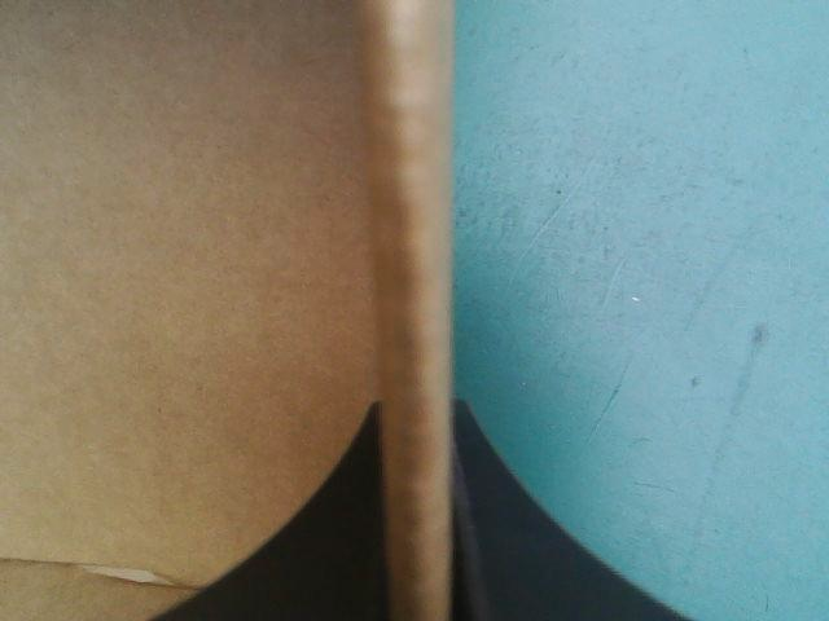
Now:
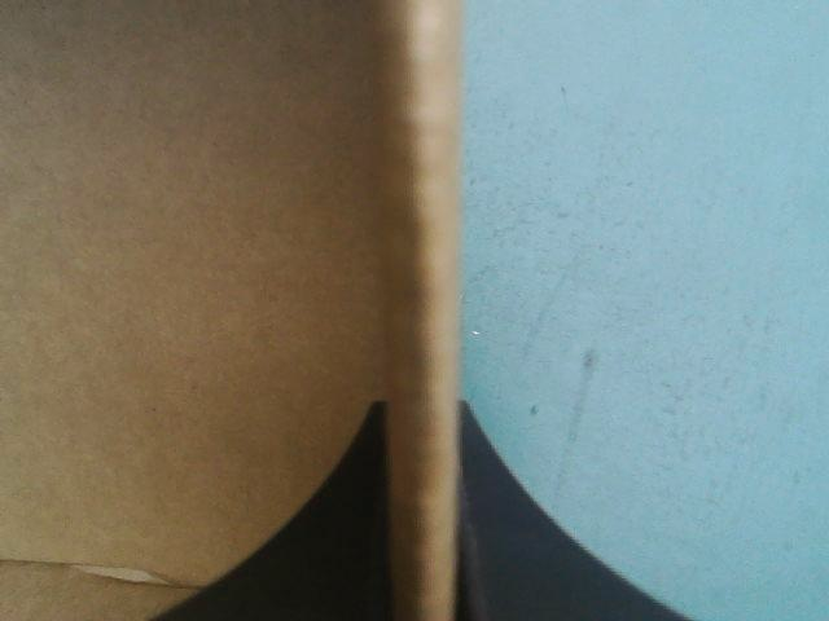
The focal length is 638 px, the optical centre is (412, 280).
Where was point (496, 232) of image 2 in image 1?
[663, 197]
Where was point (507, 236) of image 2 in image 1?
[674, 201]
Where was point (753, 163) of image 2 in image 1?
out of view
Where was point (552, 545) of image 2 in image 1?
on the gripper
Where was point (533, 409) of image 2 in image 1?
[693, 381]
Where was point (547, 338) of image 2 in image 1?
[713, 309]
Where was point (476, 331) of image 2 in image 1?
[636, 298]
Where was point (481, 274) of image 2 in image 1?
[644, 240]
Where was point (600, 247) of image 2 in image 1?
[778, 217]
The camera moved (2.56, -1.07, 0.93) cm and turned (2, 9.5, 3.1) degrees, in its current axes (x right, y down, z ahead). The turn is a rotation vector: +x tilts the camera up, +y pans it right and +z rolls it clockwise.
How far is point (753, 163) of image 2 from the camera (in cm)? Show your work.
In image 1: out of view, so can't triangulate
Depth ~ 34.0 cm
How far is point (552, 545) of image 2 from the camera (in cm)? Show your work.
In image 1: it moves with the camera, so can't triangulate
Depth ~ 7.5 cm
